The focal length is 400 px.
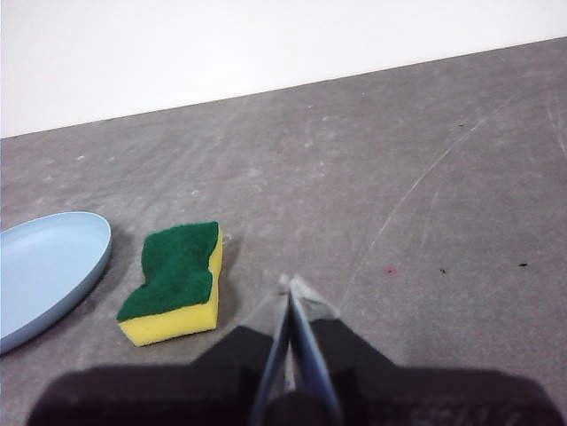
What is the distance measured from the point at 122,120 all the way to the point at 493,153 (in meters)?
0.699

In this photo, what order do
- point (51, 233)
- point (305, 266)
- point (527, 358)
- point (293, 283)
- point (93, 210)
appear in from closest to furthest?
point (293, 283) < point (527, 358) < point (305, 266) < point (51, 233) < point (93, 210)

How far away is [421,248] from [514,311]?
82mm

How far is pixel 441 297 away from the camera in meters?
0.271

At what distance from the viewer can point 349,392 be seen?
63 millimetres

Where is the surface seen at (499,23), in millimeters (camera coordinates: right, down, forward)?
(341, -308, 655)

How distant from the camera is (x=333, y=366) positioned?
3.11 inches

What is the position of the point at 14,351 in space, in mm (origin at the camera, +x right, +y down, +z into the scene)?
(-220, 111, 318)

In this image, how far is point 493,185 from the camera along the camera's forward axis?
1.182 feet

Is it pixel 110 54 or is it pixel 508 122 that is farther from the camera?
pixel 110 54

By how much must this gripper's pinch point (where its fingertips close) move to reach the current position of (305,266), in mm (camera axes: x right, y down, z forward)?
(12, 19, 193)

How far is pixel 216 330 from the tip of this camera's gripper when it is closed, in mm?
177

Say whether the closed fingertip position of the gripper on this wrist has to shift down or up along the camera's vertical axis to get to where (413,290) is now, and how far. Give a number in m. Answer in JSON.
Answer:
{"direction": "down", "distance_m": 0.029}

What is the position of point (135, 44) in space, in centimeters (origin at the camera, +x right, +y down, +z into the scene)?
(-29.2, -31.3, 75.4)

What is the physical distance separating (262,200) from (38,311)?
0.747 ft

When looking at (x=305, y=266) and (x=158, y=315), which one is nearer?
(x=158, y=315)

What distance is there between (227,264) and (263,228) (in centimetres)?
5.5

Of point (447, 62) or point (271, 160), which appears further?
point (447, 62)

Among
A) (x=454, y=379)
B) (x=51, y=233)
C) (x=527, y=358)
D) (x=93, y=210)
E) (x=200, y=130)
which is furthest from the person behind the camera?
(x=200, y=130)

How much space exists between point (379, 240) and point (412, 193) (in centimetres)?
7.4

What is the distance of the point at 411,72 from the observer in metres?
0.674

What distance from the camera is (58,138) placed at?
80.9 centimetres

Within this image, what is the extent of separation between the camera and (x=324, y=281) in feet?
1.010

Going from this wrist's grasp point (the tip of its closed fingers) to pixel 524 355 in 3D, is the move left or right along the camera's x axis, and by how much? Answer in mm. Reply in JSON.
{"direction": "right", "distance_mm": 132}

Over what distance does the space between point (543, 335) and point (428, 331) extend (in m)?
0.063

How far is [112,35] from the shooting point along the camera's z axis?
2.453 ft

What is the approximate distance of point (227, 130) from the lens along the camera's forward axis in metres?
0.640
